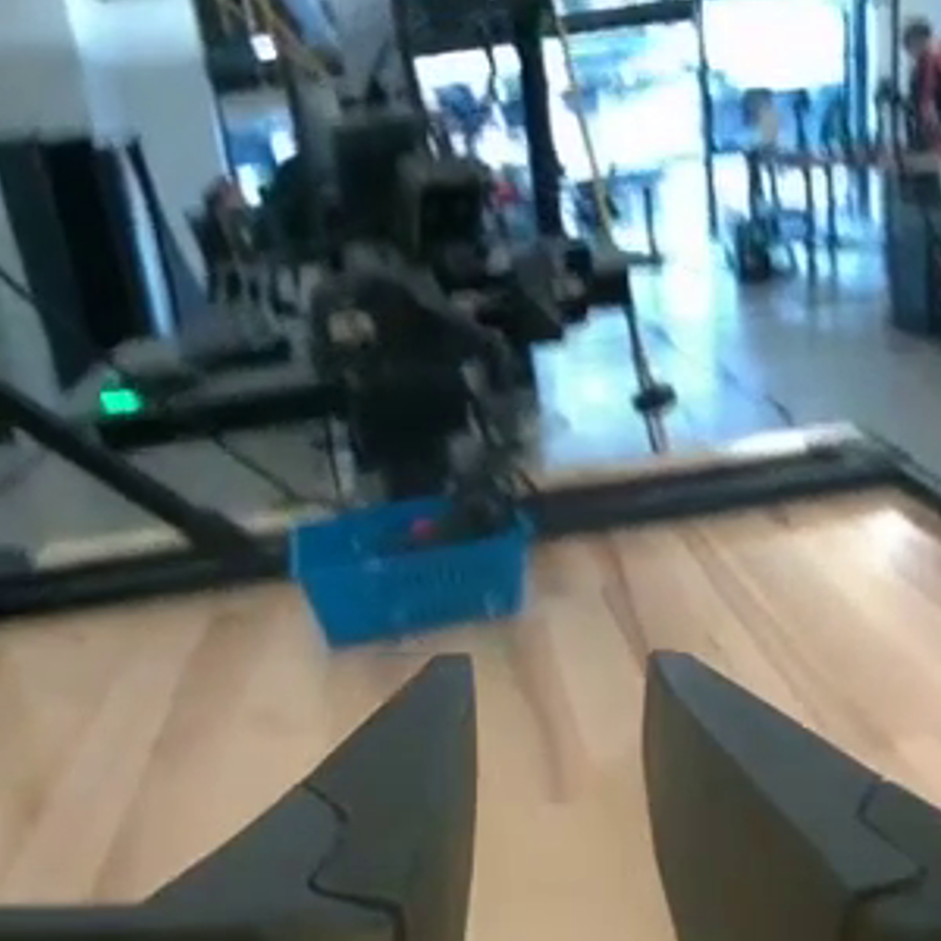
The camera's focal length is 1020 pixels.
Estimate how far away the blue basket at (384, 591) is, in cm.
63.6
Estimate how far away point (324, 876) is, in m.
0.06
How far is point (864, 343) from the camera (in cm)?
478.0
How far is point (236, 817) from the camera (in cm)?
48.9
